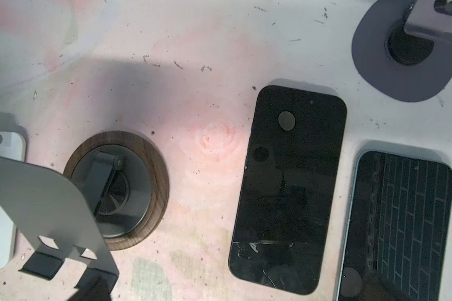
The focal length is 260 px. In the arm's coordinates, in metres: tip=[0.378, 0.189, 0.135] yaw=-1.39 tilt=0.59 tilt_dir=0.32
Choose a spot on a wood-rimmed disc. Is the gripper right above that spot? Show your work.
Wood-rimmed disc: at (153, 172)
Going straight down, the gripper lands at: (243, 221)
Gap right in the picture ≈ -0.075 m
Gap up in the picture ≈ 0.036 m
Picture right, in the arm's axes = (cos(yaw), sin(yaw)) = (cos(-1.39), sin(-1.39)) = (0.180, -0.984)
Picture up, in the arm's axes = (-sin(yaw), cos(yaw)) = (0.984, 0.180)
Move = gap right · picture right + gap up · picture up = -0.075 · (0.180, -0.984) + 0.036 · (0.984, 0.180) = (0.022, 0.080) m
Target = tip + move = (0.378, 0.189) + (0.022, 0.080) = (0.400, 0.269) m
Length of the move = √(0.022² + 0.080²) = 0.083 m
Lined up (within 0.02 m)? 0.083 ≥ 0.02, so no
